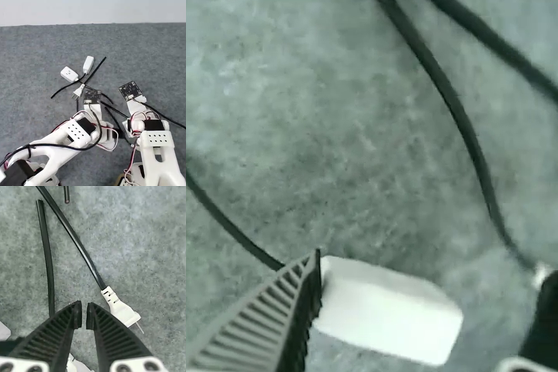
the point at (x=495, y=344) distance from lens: 6 inches
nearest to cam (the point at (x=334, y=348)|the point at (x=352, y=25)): the point at (x=352, y=25)
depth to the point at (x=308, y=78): 4 inches
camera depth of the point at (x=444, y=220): 5 inches
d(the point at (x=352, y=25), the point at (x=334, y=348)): 4 inches
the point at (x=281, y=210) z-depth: 5 inches
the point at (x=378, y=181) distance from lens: 5 inches
